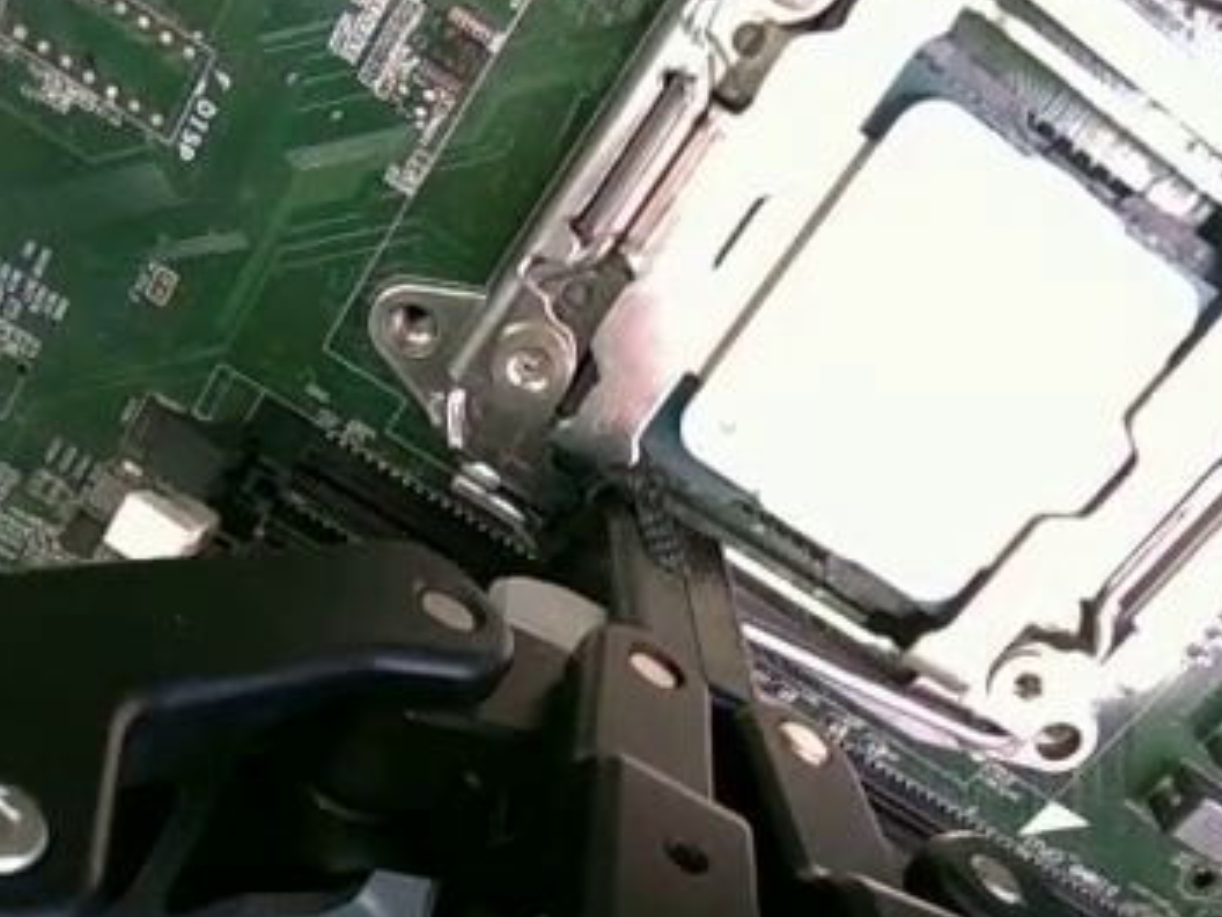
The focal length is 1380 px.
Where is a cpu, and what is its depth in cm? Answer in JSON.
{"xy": [949, 362], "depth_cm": 14.2}
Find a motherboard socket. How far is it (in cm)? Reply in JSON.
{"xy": [578, 220], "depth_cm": 14.0}
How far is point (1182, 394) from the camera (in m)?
0.145
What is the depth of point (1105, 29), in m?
0.132
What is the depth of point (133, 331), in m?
0.152
